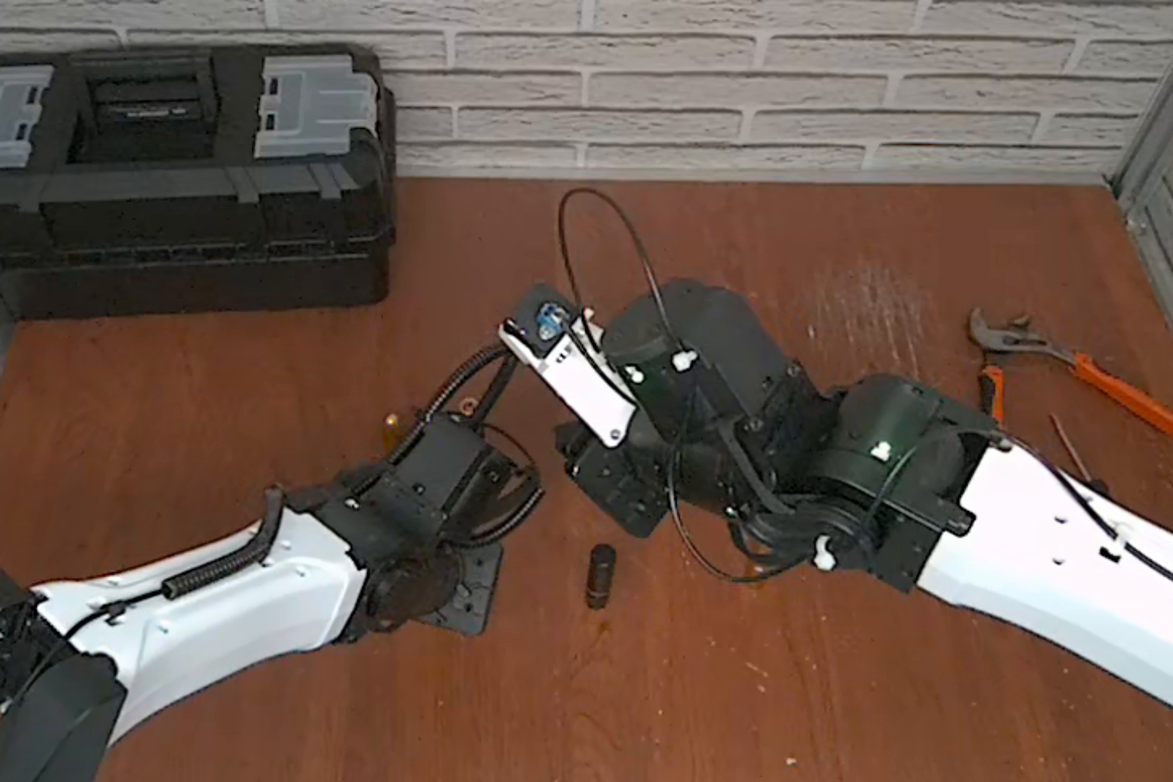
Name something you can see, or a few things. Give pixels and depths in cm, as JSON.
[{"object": "orange handled pliers", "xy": [991, 343], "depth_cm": 108.9}, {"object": "black plastic toolbox", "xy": [25, 181], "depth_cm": 97.9}]
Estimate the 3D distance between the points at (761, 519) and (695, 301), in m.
0.102
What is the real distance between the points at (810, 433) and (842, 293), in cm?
62.7
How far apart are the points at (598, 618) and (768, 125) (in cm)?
56.0
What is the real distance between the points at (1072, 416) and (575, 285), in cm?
65.1
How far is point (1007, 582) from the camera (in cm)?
46.8
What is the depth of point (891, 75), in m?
1.179
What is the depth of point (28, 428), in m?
1.038
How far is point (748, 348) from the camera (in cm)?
52.9
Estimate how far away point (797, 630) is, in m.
0.924
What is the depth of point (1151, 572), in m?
0.457
